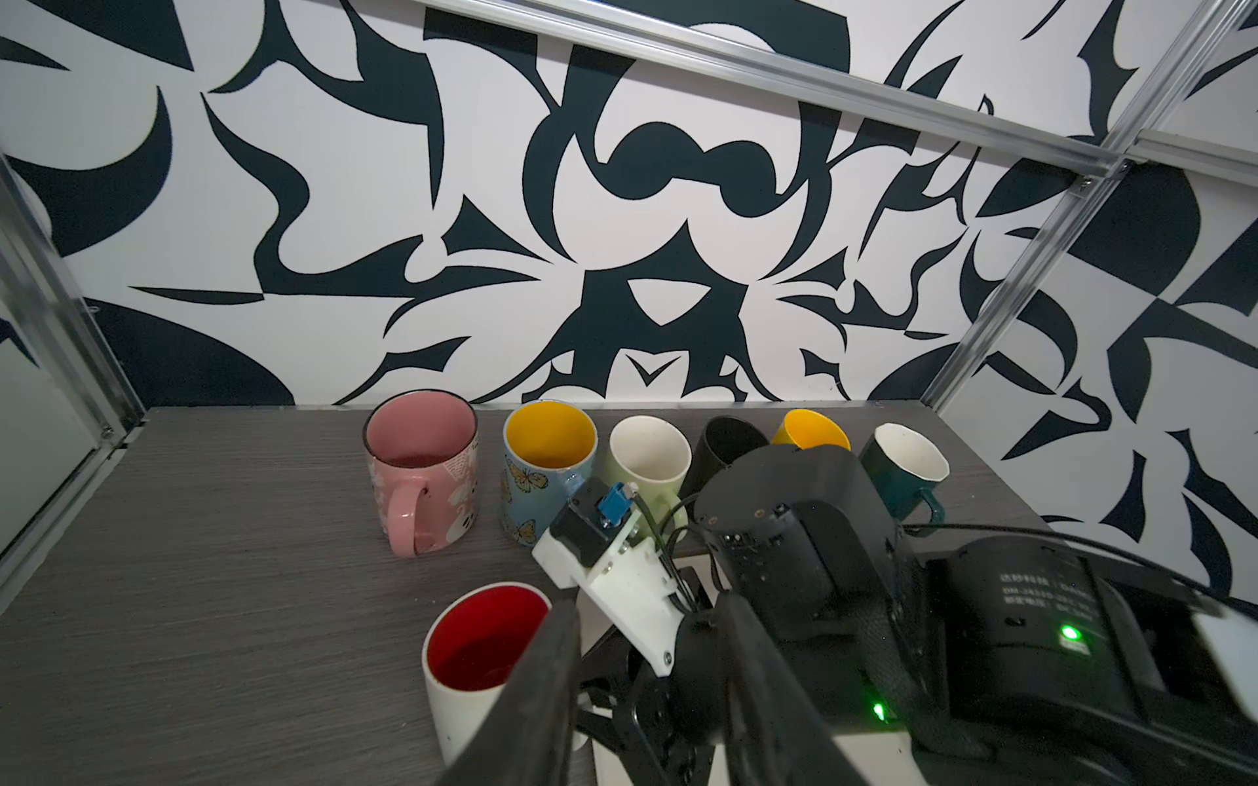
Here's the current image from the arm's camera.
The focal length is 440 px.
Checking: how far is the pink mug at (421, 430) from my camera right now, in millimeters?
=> It's roughly 405 mm from the lens.
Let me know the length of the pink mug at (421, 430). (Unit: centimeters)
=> Around 13.6 cm long.
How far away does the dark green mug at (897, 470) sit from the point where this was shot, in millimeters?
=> Its depth is about 490 mm.
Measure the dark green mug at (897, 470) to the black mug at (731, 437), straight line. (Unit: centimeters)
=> Just about 18.4 cm.
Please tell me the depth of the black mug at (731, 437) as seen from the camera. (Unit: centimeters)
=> It's about 51.8 cm away.
